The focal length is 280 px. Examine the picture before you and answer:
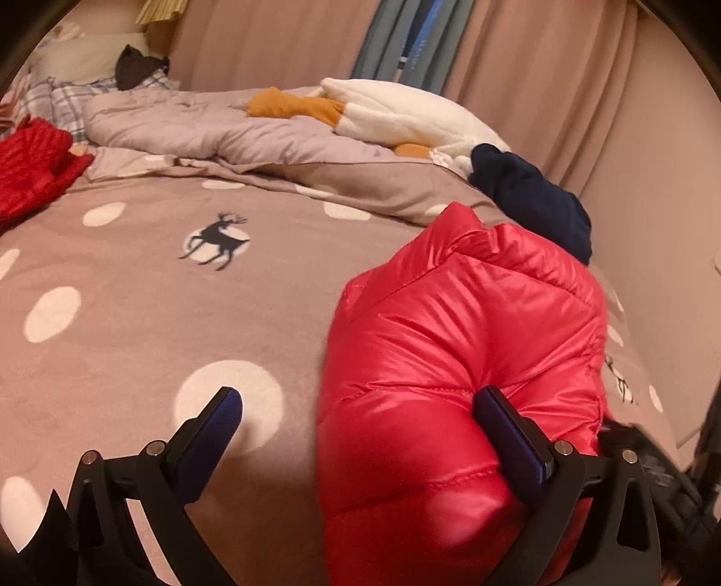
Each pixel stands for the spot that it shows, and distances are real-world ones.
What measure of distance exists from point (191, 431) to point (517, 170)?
53.8 centimetres

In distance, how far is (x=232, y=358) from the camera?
15.1cm

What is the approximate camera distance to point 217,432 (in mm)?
83

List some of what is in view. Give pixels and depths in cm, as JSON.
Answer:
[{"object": "spotted bed", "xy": [135, 316], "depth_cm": 14.2}]

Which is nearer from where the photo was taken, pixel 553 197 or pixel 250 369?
pixel 250 369

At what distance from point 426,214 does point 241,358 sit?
1.007 ft

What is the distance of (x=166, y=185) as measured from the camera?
0.276m

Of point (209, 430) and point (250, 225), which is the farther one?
point (250, 225)

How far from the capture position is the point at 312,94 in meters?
0.472

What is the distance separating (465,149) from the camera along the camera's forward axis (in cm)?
47.8

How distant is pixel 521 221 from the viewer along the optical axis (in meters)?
0.421

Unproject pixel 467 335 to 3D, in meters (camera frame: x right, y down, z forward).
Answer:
(0.044, 0.010, 0.107)

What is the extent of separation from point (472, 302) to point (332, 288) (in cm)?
13.2

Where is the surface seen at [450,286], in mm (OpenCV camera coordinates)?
(39, -10, 114)

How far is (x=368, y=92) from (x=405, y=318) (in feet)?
1.785

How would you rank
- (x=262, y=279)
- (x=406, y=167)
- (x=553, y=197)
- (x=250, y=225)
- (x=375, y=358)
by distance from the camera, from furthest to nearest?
(x=553, y=197)
(x=406, y=167)
(x=250, y=225)
(x=262, y=279)
(x=375, y=358)

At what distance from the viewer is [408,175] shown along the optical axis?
0.338 meters

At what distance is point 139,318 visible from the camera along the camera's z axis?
5.59 inches
